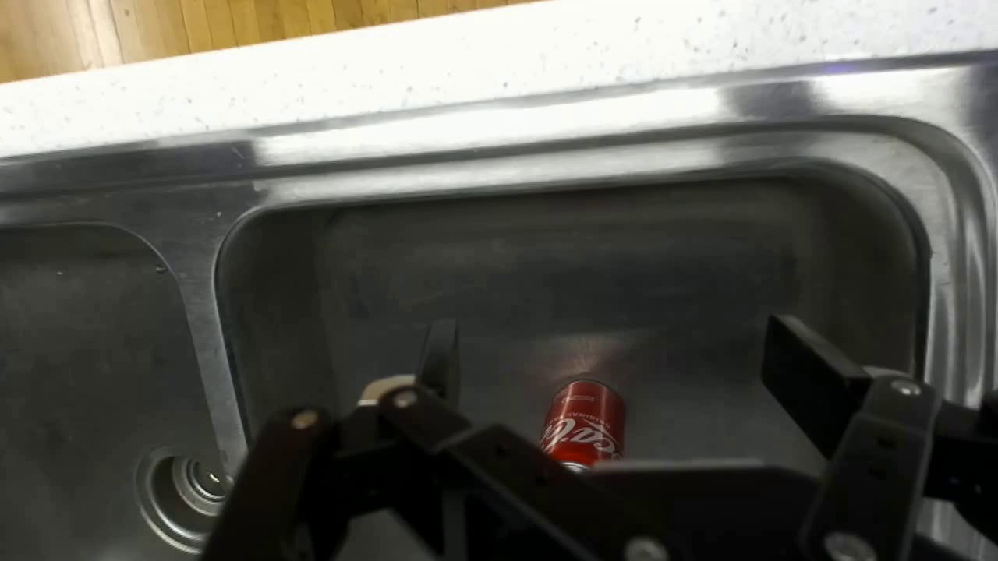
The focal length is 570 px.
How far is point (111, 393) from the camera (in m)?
0.53
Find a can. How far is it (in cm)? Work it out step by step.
Pixel: (585, 421)
Edges: (548, 413), (623, 434)
Span in the image = sqrt((623 - 548)**2 + (434 - 413)**2) = 78 px
Physical span ~ 5.2 cm
Distance from the camera = focal length * physical span / span in the image = 570 * 5.2 / 78 = 38.0 cm
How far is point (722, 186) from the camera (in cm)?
36.3
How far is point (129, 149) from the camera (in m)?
0.31
